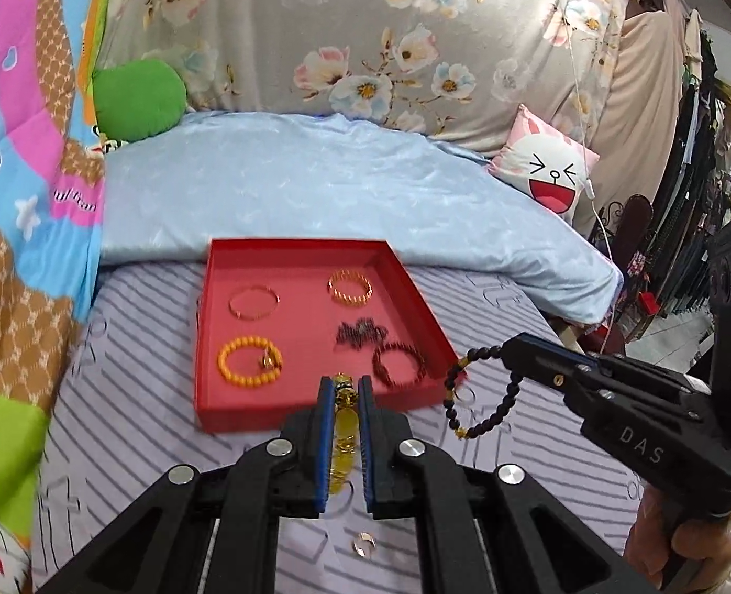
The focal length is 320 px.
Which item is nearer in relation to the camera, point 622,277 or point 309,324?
point 309,324

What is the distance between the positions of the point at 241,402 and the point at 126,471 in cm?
12.8

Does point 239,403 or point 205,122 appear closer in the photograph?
point 239,403

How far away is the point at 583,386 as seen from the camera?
110mm

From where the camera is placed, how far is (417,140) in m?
1.032

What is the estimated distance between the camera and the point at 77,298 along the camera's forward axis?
278 mm

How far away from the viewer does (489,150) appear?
3.734 feet

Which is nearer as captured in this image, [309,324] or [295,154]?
[309,324]

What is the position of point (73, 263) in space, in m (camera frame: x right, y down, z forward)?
(-0.376, -0.046, 0.287)

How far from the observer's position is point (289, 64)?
0.831 metres

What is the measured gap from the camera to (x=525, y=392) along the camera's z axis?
1.153 feet

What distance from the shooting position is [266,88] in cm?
88.0

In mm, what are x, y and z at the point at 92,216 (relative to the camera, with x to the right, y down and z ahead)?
(-406, -124, 342)

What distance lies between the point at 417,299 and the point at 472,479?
310mm

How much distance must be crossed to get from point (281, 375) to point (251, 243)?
0.596ft

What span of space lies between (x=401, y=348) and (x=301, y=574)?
25.8cm

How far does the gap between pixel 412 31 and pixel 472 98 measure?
0.351 metres

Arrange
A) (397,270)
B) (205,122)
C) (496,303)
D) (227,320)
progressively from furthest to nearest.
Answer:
(205,122), (496,303), (397,270), (227,320)

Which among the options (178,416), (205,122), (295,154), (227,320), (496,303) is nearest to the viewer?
(178,416)

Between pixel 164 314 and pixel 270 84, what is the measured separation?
0.923m

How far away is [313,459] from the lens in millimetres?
73

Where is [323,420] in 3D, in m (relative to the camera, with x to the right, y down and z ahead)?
(-0.012, 0.036, 0.088)

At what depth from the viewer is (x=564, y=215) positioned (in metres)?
0.995
